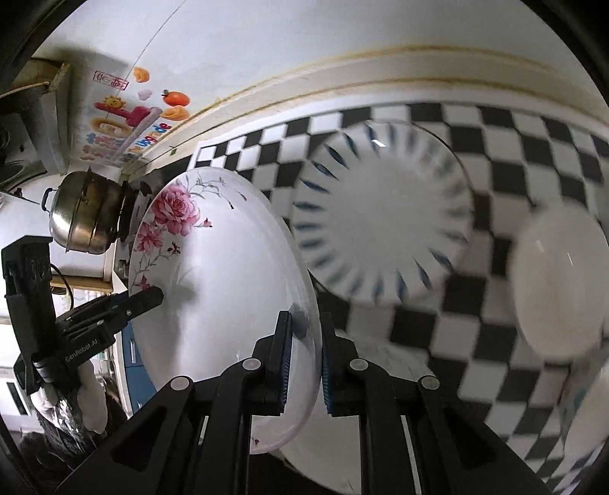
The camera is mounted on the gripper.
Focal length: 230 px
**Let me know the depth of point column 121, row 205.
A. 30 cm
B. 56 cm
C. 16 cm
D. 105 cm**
B. 56 cm

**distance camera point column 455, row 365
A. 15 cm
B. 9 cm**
A. 15 cm

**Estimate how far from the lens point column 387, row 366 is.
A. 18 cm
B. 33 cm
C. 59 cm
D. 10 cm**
A. 18 cm

